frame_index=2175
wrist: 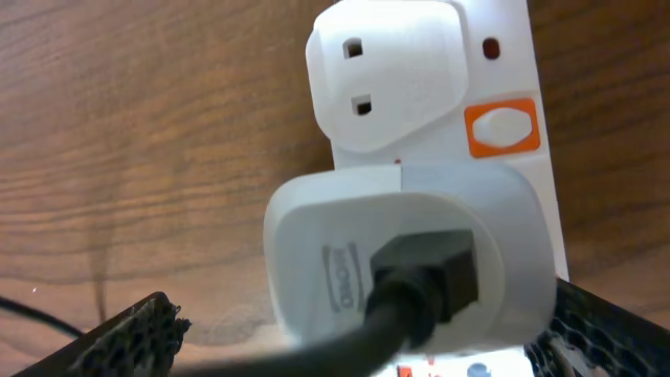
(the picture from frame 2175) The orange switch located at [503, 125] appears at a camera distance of 9.9 centimeters.
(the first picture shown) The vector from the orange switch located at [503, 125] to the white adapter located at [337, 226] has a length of 5.9 centimeters.
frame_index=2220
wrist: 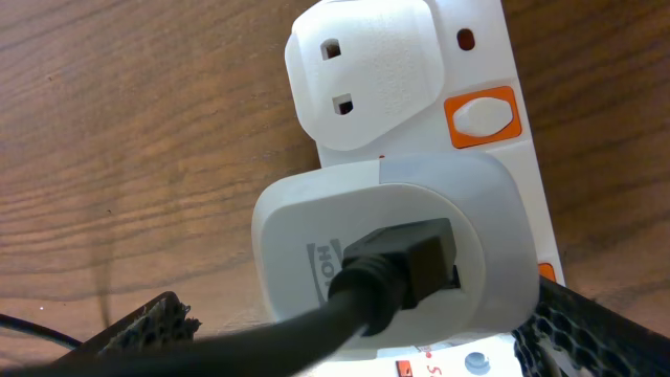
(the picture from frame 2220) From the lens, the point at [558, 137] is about 11.5 centimeters away.
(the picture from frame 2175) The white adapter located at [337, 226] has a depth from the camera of 8.0 centimeters.
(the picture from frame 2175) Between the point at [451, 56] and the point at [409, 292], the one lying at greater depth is the point at [451, 56].
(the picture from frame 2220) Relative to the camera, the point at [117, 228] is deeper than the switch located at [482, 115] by 7.7 centimeters.
